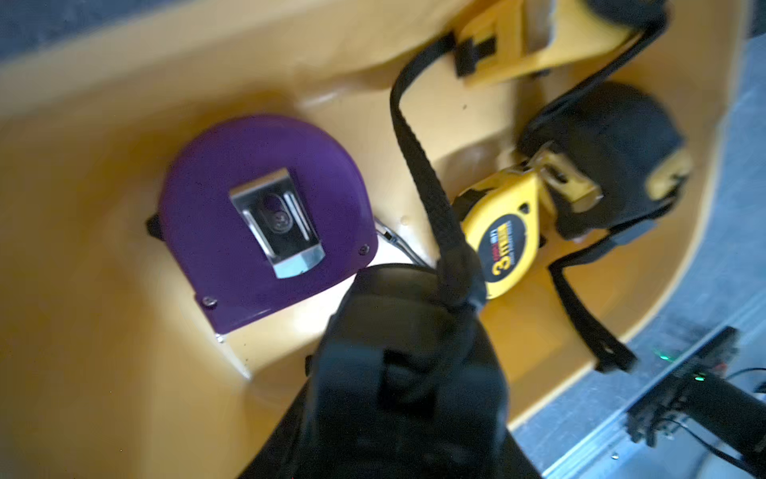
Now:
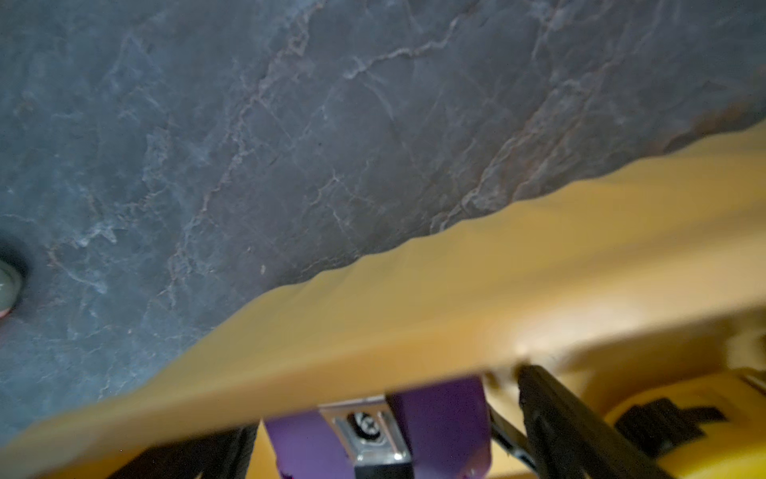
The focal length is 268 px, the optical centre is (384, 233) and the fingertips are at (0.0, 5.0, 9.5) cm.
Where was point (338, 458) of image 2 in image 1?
[258, 264]
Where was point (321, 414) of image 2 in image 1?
[233, 205]
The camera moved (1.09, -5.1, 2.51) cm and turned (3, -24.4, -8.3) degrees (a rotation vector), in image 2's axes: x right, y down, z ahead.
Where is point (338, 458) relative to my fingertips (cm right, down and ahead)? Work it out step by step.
Same point in image 1: (258, 264)
Lens distortion: small
Corrected for the turn = (258, 264) rotated by (-3, 24.4, 8.3) degrees = (376, 266)
Shift in y = 266 - 458 = -192 px
Pixels from centre = 266 - 233 = 33 px
Depth = (focal length · move down - pixels from centre · move ahead) / shift = (268 · (-5.1) - 33 · 2.51) / (-192) = (-1366.8 - 82.83) / (-192) = -1449.63 / (-192) = 7.6 cm
Right of the camera ≈ -1.3 cm
Down from the camera ≈ 5.9 cm
Offset = (right, down, depth) - fingertips = (-1.3, 5.9, 7.6) - (0.0, 5.0, 9.5) = (-1.3, 0.9, -1.9) cm
If I closed now, would that point be between the fingertips? yes
